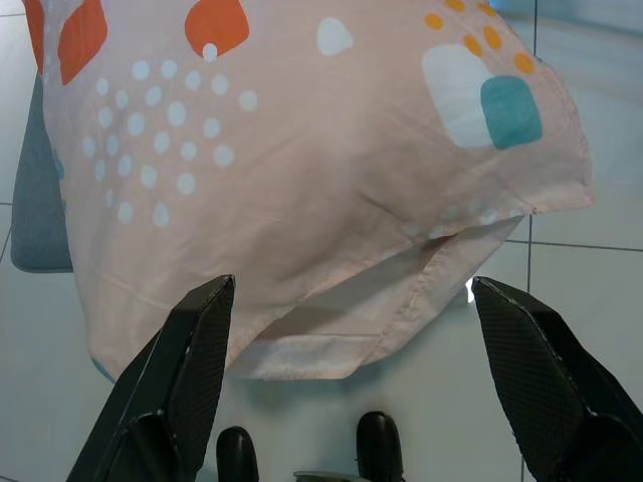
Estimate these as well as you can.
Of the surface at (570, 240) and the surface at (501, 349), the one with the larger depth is the surface at (570, 240).
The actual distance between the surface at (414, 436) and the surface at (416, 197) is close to 22.2 in.
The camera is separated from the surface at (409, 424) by 28.4 in.
